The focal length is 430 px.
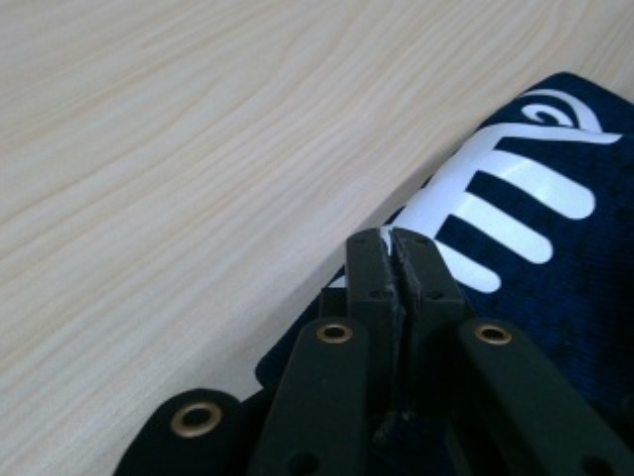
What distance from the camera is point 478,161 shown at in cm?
13.0

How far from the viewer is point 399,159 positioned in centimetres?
21.0

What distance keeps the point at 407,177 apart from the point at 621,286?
107mm

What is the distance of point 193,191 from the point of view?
193 mm

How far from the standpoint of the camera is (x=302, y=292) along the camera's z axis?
17.0 cm

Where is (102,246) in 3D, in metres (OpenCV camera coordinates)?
(-0.085, 0.004, 0.176)

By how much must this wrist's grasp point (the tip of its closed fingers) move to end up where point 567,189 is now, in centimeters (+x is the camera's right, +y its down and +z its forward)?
(6.3, -2.3, 2.1)

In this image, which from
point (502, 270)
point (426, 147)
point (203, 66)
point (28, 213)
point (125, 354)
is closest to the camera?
point (502, 270)

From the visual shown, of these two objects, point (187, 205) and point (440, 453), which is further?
point (187, 205)

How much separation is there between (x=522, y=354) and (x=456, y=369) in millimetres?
12

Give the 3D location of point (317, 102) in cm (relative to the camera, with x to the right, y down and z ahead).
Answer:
(0.1, -7.2, 22.8)

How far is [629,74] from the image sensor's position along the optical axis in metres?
0.262

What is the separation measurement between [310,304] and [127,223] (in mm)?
86

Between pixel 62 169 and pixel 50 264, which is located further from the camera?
pixel 62 169

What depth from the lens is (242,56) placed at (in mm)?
243

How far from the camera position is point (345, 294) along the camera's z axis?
91mm

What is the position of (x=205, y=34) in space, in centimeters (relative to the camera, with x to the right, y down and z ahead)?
(-6.4, -11.7, 25.1)

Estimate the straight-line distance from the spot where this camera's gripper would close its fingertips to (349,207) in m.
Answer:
0.083

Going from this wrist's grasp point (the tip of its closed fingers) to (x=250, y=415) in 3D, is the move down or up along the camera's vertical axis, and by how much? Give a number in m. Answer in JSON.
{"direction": "down", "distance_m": 0.017}

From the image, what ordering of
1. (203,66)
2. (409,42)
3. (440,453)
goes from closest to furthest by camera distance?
1. (440,453)
2. (203,66)
3. (409,42)

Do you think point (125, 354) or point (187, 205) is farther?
point (187, 205)

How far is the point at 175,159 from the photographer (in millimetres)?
202

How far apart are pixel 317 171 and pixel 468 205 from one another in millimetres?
96

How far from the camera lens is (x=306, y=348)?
68 millimetres

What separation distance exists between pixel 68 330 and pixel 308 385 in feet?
0.432

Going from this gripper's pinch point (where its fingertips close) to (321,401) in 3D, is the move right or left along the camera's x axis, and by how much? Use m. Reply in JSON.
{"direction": "left", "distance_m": 0.017}

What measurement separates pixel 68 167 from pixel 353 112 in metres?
0.136
